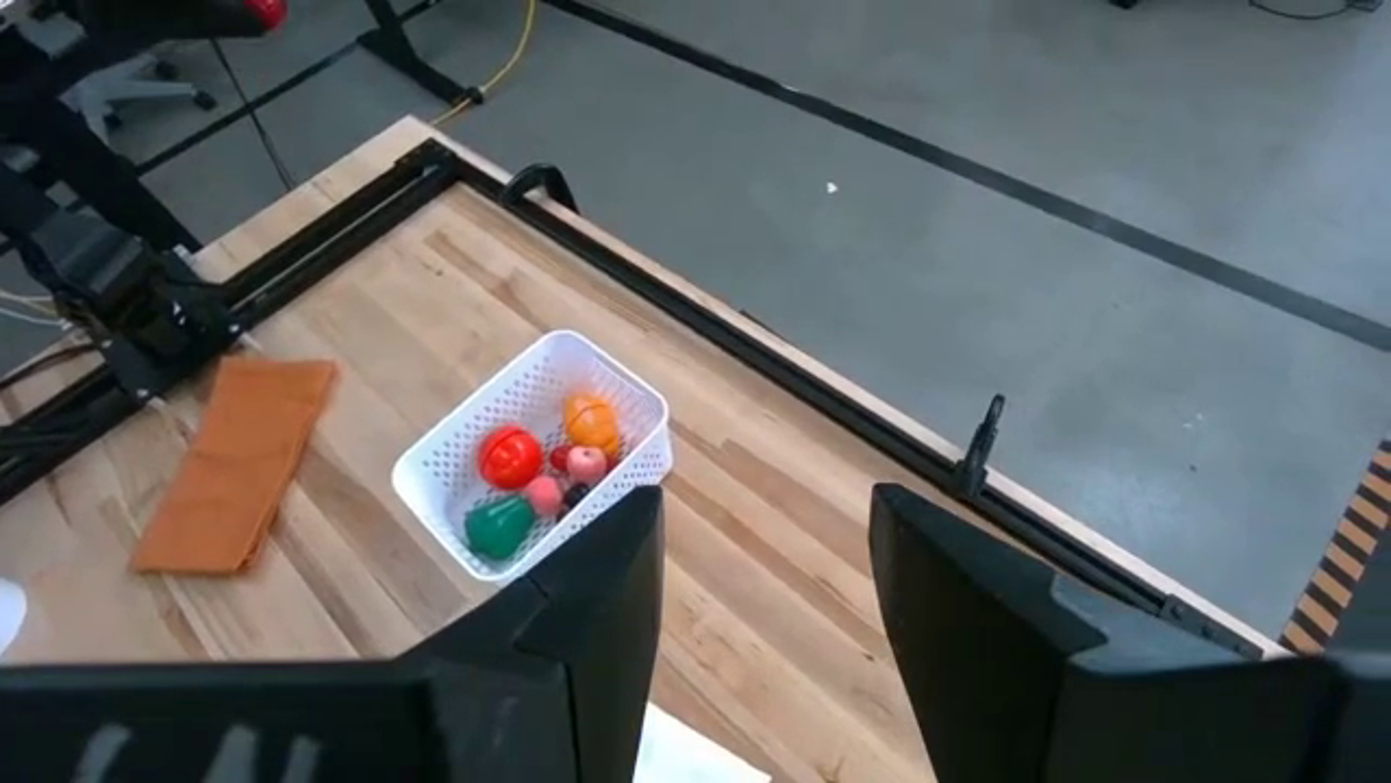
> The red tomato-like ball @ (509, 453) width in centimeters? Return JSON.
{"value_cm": 5.1}
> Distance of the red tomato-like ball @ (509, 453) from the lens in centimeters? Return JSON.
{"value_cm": 59.8}
